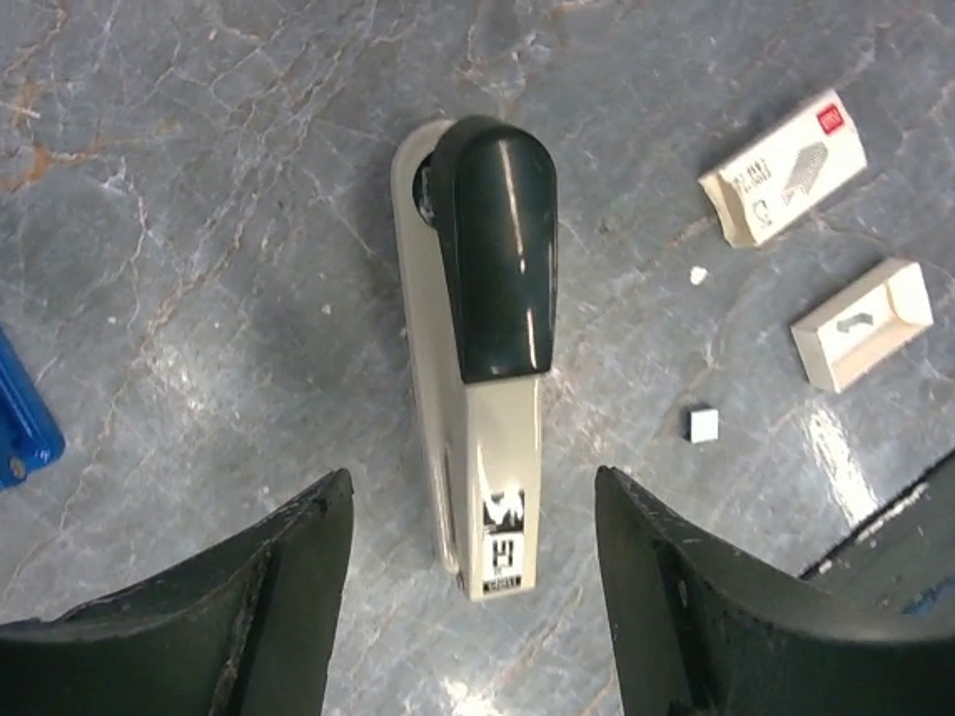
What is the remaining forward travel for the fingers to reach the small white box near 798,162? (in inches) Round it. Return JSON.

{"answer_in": 5}

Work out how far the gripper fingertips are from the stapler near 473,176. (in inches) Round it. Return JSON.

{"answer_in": 3}

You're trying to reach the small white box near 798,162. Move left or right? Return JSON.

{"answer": "right"}

